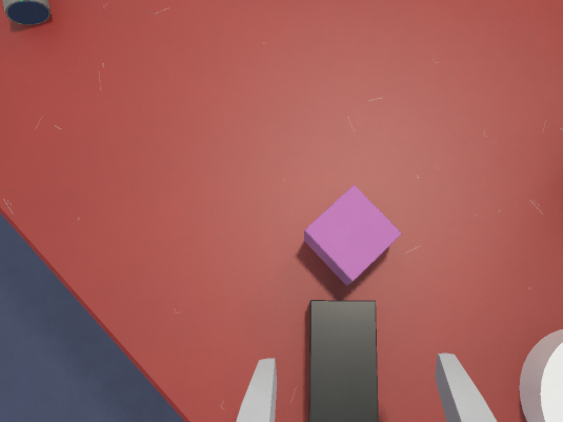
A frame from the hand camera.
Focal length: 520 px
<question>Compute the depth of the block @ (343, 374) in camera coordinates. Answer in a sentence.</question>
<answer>Along the camera's viewing axis, the block @ (343, 374) is 0.19m out.</answer>
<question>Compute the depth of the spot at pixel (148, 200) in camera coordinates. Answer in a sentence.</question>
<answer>Along the camera's viewing axis, the spot at pixel (148, 200) is 0.23m out.</answer>
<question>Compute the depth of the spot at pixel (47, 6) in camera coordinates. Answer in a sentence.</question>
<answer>Along the camera's viewing axis, the spot at pixel (47, 6) is 0.24m out.</answer>
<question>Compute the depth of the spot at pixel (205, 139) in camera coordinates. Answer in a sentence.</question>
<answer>Along the camera's viewing axis, the spot at pixel (205, 139) is 0.23m out.</answer>
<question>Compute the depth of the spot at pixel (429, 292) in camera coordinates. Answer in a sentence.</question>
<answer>Along the camera's viewing axis, the spot at pixel (429, 292) is 0.21m out.</answer>
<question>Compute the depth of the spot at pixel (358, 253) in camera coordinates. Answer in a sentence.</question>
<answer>Along the camera's viewing axis, the spot at pixel (358, 253) is 0.19m out.</answer>
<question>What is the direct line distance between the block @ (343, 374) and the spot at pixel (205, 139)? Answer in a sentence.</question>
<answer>The 3D distance between the block @ (343, 374) and the spot at pixel (205, 139) comes to 0.12m.</answer>
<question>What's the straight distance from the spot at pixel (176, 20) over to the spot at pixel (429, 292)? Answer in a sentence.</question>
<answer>The Euclidean distance from the spot at pixel (176, 20) to the spot at pixel (429, 292) measures 0.17m.</answer>
